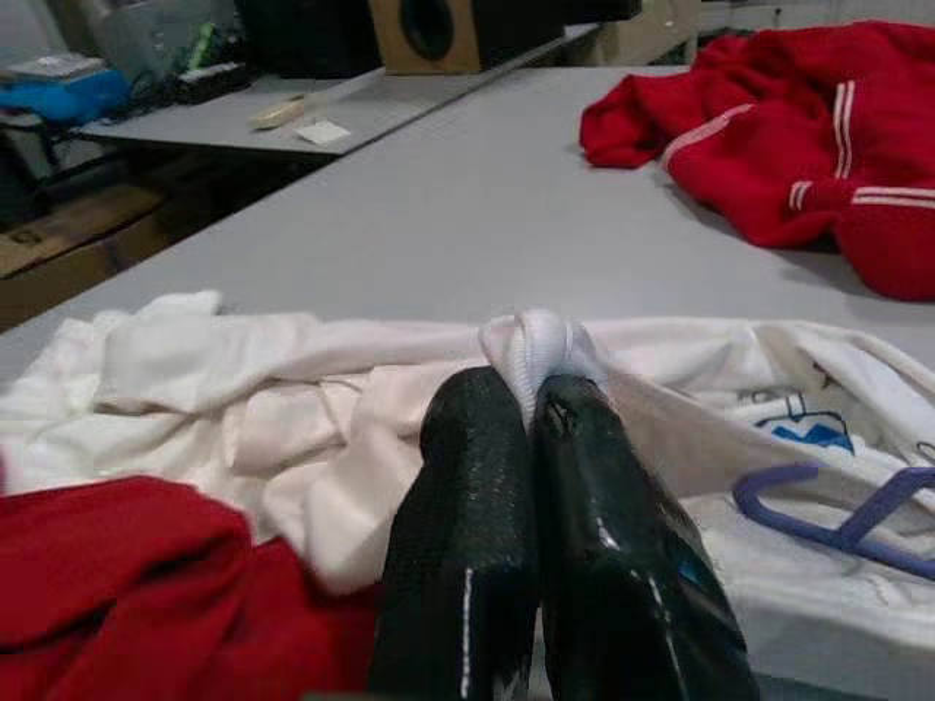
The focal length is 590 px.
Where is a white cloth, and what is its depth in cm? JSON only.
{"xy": [287, 415], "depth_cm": 25.1}
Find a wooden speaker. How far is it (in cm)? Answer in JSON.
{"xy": [427, 35], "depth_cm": 92.7}
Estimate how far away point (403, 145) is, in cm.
69.5
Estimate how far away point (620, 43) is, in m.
1.16
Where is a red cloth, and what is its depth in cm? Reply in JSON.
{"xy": [796, 132], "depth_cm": 41.5}
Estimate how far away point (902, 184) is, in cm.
35.6
